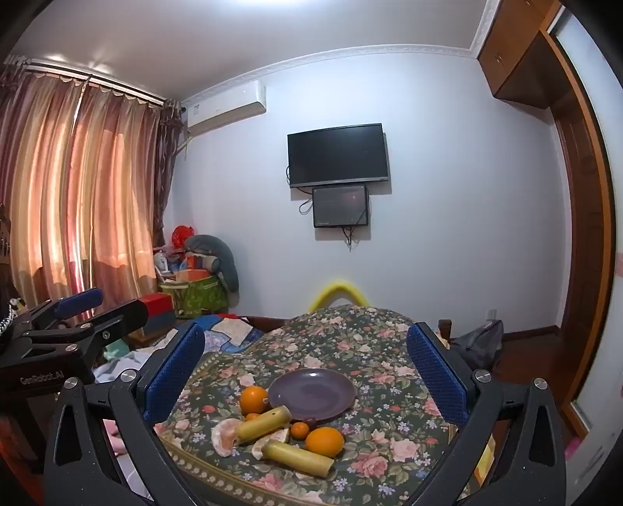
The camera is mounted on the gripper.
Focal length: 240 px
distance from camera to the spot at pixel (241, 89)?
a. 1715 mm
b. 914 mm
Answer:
a.
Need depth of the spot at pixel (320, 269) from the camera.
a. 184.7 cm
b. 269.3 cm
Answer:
a.
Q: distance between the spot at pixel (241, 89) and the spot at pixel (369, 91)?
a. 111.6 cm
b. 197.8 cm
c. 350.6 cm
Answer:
a.
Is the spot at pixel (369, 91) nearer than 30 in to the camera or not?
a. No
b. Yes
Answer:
a.
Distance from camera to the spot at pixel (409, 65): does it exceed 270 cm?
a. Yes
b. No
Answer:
b.
